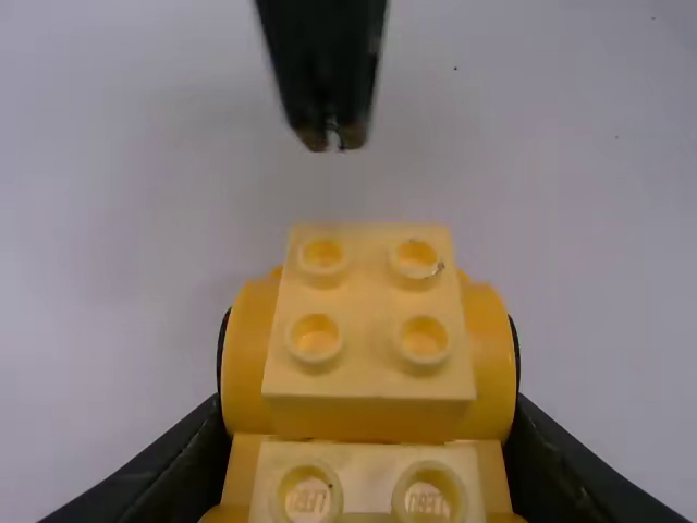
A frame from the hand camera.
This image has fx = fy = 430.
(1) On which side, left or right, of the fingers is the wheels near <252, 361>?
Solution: left
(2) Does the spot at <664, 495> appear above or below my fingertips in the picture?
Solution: below
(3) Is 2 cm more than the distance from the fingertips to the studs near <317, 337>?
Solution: nope
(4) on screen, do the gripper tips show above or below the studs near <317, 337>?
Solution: below
